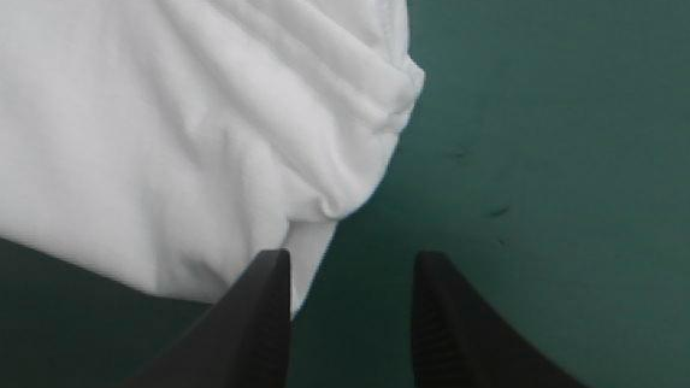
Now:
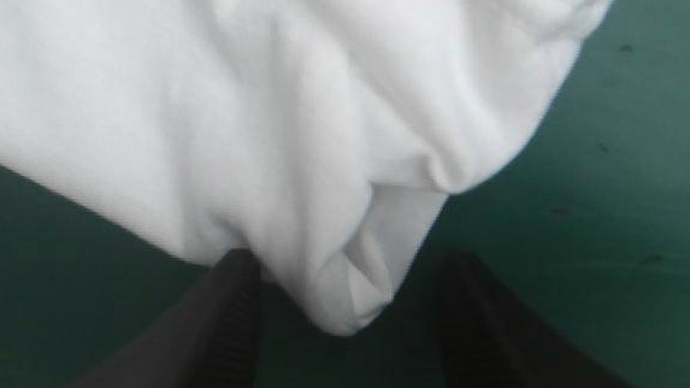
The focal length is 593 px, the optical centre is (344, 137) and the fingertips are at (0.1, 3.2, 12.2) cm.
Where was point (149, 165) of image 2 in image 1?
[133, 231]
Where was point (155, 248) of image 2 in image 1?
[135, 291]
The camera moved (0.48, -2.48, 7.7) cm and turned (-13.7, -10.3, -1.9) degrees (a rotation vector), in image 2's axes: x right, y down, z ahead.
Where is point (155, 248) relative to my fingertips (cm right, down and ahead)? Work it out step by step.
In image 1: (135, 291)
Lens distortion: small
With the camera's turn undone = (135, 291) rotated by (13.7, 10.3, 1.9) degrees = (251, 137)
Disparity in y = 137 − 248 = -111 px
Pixels from centre = 137 − 137 = 0 px
Depth = (focal length × move down − pixels from centre × move ahead) ÷ disparity = (593 × (-2.48) − 0 × 7.7) ÷ (-111) = (-1470.64 − 0) ÷ (-111) = -1470.64 ÷ (-111) = 13.2 cm
Right of the camera = (x − centre x) × depth ÷ focal length = (155 − 344) × 13.2 ÷ 593 = -4.2 cm
Down from the camera = (y − centre y) × depth ÷ focal length = (248 − 137) × 13.2 ÷ 593 = 2.5 cm
Offset = (right, down, depth) − fingertips = (-4.2, 2.5, 13.2) − (0.1, 3.2, 12.2) = (-4.3, -0.7, 1.0) cm
Is that point where the fingertips would close? maybe
